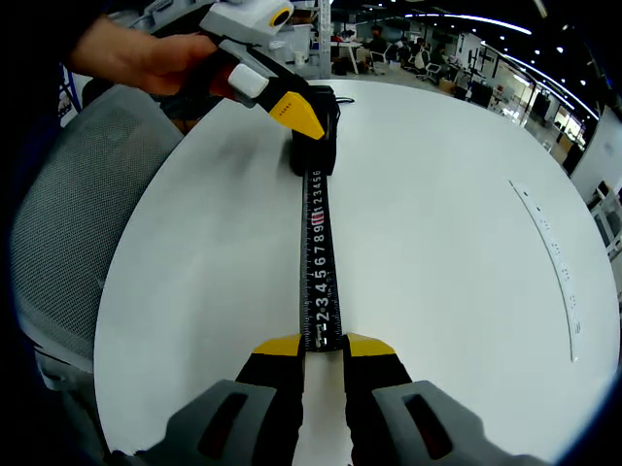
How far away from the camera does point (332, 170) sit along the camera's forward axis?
0.672ft

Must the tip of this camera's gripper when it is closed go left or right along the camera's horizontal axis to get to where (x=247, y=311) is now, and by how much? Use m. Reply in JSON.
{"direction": "left", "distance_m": 0.057}

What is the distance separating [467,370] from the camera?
0.102m

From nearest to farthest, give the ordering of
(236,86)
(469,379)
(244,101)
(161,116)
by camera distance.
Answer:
(469,379) → (236,86) → (244,101) → (161,116)

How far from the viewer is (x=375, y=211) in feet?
0.605

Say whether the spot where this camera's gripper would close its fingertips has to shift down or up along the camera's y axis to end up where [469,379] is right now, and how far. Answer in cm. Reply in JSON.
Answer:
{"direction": "down", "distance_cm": 4.6}

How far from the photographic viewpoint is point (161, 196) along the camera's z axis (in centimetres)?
21.3

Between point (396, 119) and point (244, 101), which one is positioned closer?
point (244, 101)

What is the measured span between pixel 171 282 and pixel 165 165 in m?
0.229

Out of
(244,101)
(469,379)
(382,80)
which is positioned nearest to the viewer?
(469,379)

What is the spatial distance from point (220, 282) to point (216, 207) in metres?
0.086

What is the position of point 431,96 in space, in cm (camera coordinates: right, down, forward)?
(32.3, -40.7, 42.5)

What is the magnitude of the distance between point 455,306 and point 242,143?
0.321 metres

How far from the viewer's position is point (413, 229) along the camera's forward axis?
0.565 ft

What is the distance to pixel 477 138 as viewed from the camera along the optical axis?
292mm

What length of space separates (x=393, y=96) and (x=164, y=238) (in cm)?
51.8

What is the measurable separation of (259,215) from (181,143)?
0.927 ft

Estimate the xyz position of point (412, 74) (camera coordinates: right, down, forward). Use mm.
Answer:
(2283, -4032, 3493)

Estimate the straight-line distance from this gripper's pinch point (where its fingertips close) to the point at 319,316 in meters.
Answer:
0.016

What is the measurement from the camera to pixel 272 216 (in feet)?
0.605

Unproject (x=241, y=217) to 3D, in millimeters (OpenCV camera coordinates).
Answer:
(-74, -19, 185)

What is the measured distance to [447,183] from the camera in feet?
0.680

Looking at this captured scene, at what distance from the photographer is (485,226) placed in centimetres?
17.2

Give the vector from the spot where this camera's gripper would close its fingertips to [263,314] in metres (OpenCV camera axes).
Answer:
(-0.044, -0.008, 0.011)

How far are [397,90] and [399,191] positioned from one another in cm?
42.9

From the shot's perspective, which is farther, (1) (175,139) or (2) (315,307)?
(1) (175,139)

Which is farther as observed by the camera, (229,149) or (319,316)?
(229,149)
